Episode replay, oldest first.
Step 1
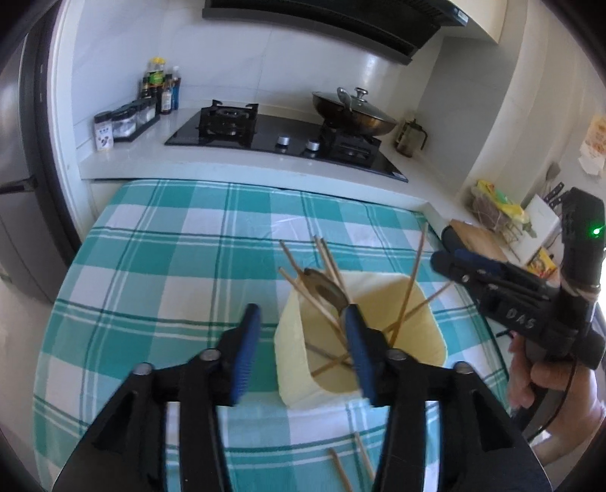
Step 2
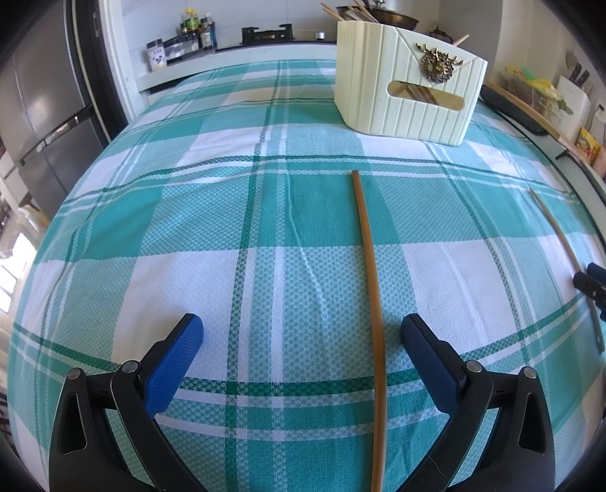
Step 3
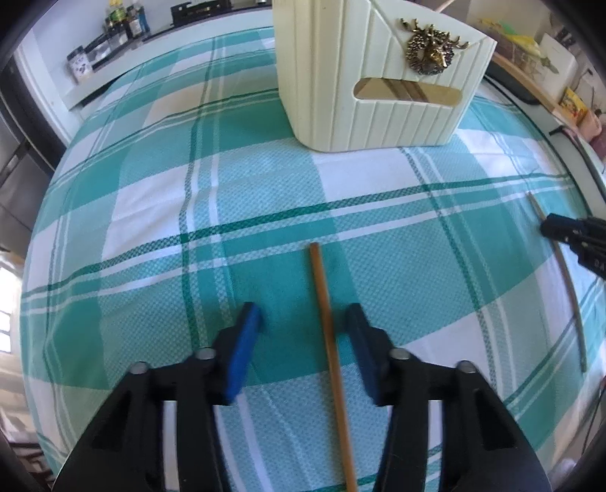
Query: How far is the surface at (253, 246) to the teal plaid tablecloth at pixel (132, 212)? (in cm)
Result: 11.2 cm
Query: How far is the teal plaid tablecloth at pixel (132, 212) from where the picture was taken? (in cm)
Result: 15.2 cm
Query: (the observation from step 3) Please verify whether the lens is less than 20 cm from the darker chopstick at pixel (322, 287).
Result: Yes
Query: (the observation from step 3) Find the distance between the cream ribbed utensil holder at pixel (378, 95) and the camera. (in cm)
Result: 12.4 cm
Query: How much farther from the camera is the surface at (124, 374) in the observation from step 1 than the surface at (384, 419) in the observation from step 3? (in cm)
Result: 10.3 cm
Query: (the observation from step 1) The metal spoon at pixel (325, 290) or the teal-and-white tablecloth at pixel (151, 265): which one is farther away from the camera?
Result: The teal-and-white tablecloth
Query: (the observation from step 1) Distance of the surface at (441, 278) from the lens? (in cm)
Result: 48.8 cm
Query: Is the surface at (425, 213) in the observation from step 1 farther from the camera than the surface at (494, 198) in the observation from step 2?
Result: Yes
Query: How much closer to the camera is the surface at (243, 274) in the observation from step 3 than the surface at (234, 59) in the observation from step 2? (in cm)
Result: 33.3 cm
